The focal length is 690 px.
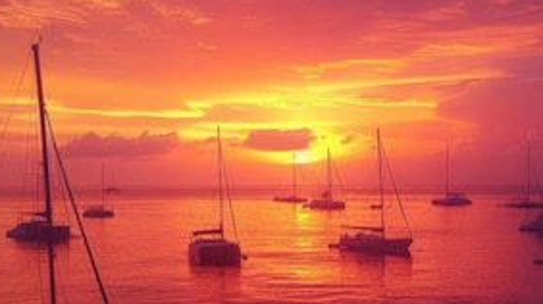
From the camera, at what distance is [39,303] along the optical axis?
63.7 meters

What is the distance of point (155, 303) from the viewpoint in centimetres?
6278

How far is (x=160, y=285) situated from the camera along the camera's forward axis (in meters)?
73.5

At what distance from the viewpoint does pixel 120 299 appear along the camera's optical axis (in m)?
65.4

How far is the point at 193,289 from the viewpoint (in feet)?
230

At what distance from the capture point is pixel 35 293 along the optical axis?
69.3m

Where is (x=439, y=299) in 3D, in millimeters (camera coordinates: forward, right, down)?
(64069, 15880, 13918)

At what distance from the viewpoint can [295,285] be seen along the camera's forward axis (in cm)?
7308

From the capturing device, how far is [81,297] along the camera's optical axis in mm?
67394

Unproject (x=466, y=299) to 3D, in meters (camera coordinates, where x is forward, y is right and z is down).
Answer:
(63.76, 18.36, 13.88)

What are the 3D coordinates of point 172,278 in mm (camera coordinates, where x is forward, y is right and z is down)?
(79067, -11201, 14460)

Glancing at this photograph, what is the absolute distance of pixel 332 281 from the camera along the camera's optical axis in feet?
249
